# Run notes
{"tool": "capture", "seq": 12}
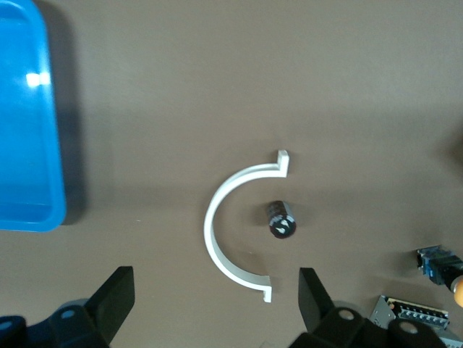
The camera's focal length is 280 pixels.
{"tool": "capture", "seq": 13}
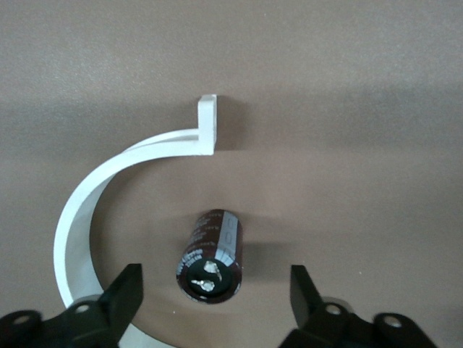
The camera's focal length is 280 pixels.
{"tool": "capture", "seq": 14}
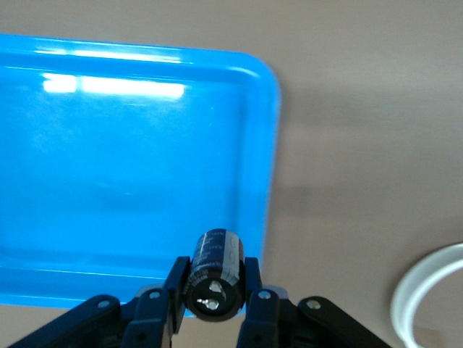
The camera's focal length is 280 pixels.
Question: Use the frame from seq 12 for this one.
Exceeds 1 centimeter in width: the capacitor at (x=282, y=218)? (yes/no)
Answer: yes

